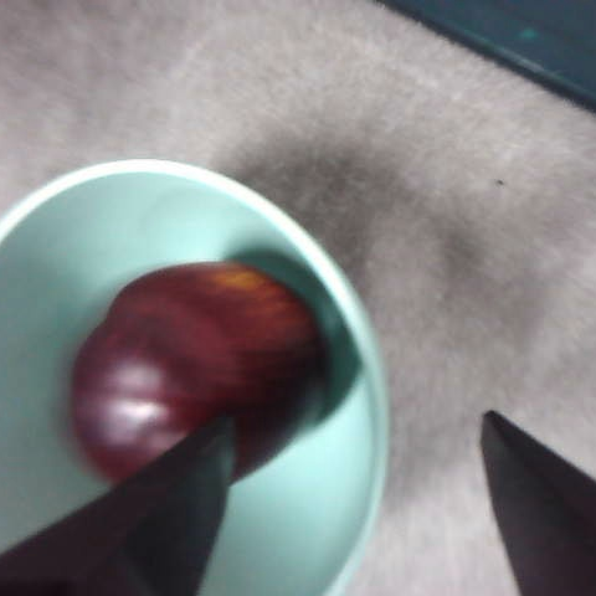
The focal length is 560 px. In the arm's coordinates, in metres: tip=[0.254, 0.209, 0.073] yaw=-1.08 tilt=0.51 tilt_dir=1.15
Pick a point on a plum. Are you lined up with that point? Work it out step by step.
Plum: at (190, 365)
Where the gripper would land: (408, 399)
Offset right in the picture ≈ -0.033 m
Offset up in the picture ≈ 0.014 m
Picture right, in the arm's axes = (cos(yaw), sin(yaw)) = (cos(-1.08), sin(-1.08)) = (0.471, -0.882)
Picture up, in the arm's axes = (-sin(yaw), cos(yaw)) = (0.882, 0.471)
Move = offset right * picture right + offset up * picture up = -0.033 * (0.471, -0.882) + 0.014 * (0.882, 0.471) = (-0.003, 0.036) m
Target = tip + move = (0.254, 0.209) + (-0.003, 0.036) = (0.251, 0.245) m
Length of the move = sqrt((-0.003)^2 + 0.036^2) = 0.036 m
Lined up (within 0.02 m)? 0.036 >= 0.02, so no
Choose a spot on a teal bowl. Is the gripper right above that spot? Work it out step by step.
Teal bowl: at (22, 275)
Where the gripper would land: (408, 399)
Offset right in the picture ≈ -0.084 m
Offset up in the picture ≈ 0.034 m
Picture right, in the arm's axes = (cos(yaw), sin(yaw)) = (cos(-1.08), sin(-1.08)) = (0.471, -0.882)
Picture up, in the arm's axes = (-sin(yaw), cos(yaw)) = (0.882, 0.471)
Move = offset right * picture right + offset up * picture up = -0.084 * (0.471, -0.882) + 0.034 * (0.882, 0.471) = (-0.010, 0.090) m
Target = tip + move = (0.254, 0.209) + (-0.010, 0.090) = (0.244, 0.299) m
Length of the move = sqrt((-0.010)^2 + 0.090^2) = 0.091 m
Lined up (within 0.02 m)? 0.091 >= 0.02, so no
